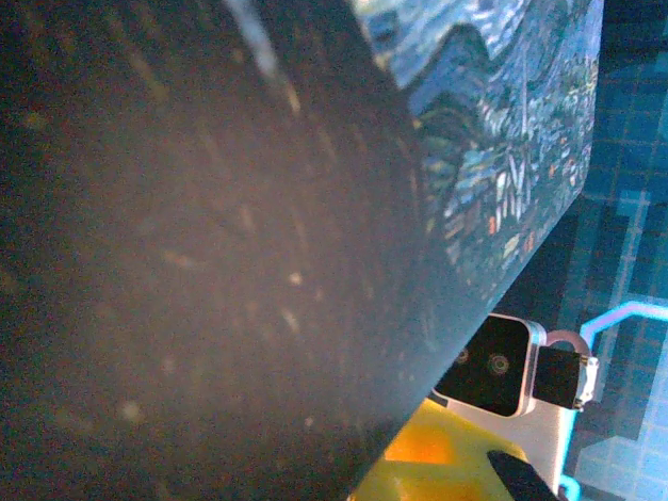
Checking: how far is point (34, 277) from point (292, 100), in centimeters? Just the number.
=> 2.6
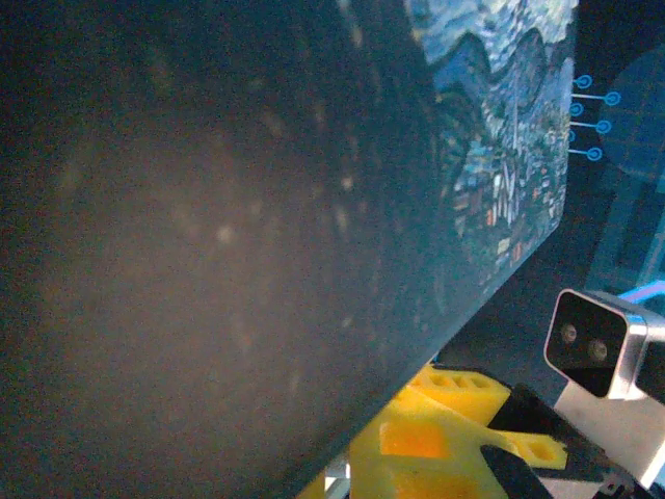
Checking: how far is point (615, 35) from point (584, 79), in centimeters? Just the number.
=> 5.9
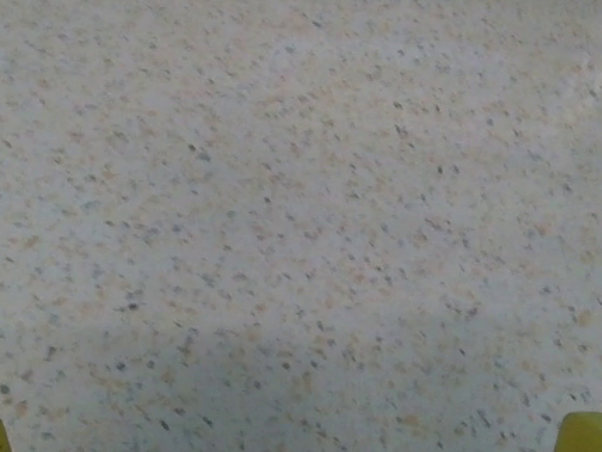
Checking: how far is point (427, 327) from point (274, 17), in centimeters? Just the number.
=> 17.7
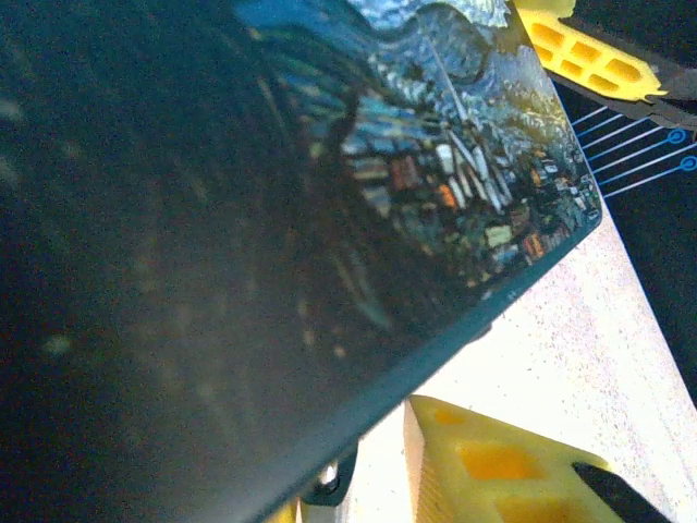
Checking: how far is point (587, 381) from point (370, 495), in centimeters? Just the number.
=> 20.9
